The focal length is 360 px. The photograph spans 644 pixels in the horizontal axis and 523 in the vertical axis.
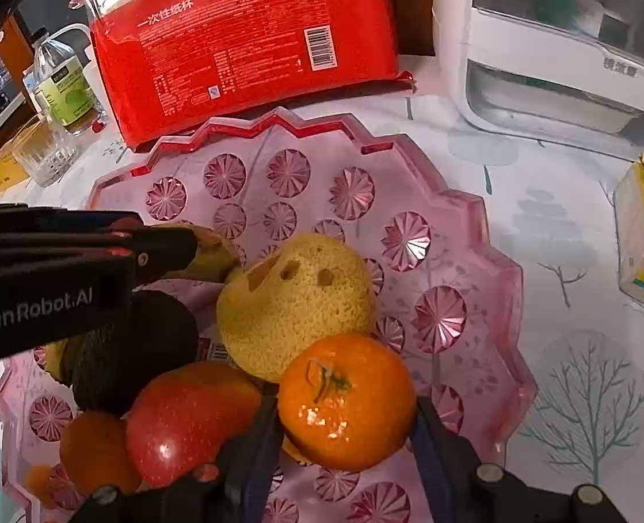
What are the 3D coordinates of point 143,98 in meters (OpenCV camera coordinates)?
(-0.170, -0.162, 0.281)

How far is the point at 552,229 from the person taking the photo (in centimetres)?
20.8

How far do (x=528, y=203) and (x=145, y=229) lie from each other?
24.0 centimetres

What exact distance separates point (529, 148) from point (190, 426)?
313mm

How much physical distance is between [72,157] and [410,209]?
463 mm

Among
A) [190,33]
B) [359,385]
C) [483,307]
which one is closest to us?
[359,385]

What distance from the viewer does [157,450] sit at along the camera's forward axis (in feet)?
0.358

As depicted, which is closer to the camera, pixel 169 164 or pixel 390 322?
pixel 390 322

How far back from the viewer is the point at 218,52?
265mm

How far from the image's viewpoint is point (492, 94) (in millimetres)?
243

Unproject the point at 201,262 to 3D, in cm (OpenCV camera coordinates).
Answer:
(-6.8, -0.1, 19.1)

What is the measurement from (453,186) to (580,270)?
10.8 centimetres

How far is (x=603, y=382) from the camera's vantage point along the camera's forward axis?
0.146 metres

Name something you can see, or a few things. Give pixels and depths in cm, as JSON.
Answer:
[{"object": "pink tray", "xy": [483, 286], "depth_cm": 12.8}, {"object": "apple", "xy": [189, 418], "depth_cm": 11.3}, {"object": "tangerine", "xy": [346, 401], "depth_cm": 9.4}, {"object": "desk", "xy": [603, 378], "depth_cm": 14.7}]

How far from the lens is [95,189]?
0.659 ft

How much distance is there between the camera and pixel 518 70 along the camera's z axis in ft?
0.648

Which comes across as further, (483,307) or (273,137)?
(273,137)

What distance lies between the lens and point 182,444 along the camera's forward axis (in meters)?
0.108
